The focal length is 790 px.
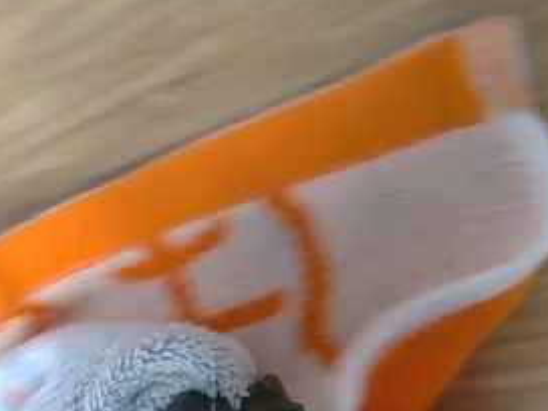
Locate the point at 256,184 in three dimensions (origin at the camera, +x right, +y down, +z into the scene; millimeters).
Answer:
(-3, -4, 158)

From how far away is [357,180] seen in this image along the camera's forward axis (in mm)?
148

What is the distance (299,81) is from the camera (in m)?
0.151

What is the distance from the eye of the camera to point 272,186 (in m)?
0.156

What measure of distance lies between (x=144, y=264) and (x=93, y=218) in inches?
0.64

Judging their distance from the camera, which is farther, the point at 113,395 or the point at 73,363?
the point at 73,363

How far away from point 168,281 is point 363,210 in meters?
0.049

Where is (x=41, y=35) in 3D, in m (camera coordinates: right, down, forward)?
(-0.051, -0.037, 0.176)

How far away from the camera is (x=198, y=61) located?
0.160 meters

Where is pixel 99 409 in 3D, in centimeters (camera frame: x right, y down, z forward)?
(-3.5, 4.0, 15.2)

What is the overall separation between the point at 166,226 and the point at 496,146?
7.1 cm

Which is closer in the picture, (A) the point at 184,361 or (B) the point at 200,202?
(A) the point at 184,361

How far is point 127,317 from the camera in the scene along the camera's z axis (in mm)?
179

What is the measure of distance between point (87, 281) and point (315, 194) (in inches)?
2.44

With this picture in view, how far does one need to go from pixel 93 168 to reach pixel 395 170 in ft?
0.242

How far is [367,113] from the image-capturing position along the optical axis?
144 mm

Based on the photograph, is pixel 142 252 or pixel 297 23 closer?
pixel 297 23

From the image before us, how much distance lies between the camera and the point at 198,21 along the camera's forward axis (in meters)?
0.157

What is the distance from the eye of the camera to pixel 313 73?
14.9 cm

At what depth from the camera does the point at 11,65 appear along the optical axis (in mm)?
183

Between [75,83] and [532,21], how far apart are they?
97mm
